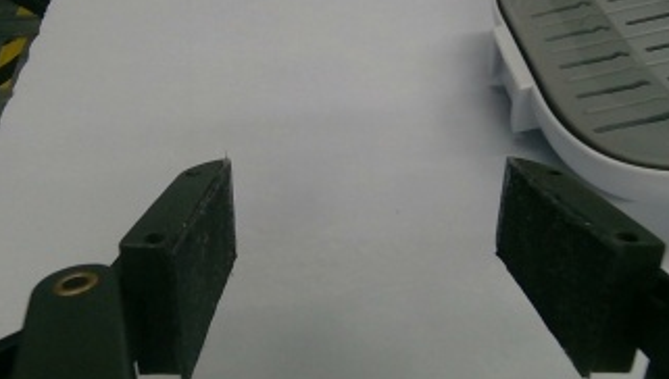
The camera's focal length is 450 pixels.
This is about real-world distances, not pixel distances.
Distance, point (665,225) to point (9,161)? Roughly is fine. My estimate is 25 cm.
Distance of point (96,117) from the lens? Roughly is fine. Roughly 18 cm from the viewpoint.
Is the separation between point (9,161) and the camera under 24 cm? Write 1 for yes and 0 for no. 1
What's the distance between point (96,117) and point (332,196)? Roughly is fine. Around 10 cm, point to point.
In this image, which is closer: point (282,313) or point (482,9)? point (282,313)
